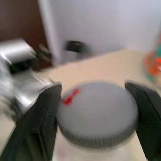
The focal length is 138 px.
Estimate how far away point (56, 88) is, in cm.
8.8
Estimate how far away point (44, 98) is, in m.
0.076
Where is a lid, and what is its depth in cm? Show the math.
Pixel: (97, 112)
Edge pixels: (57, 115), (138, 115)
Size in pixels = 138 - 57 = 81 px
Physical size ≈ 4.5 cm
Distance from the camera = focal length * physical size / size in pixels = 138 * 4.5 / 81 = 7.7 cm
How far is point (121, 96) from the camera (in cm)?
8.5
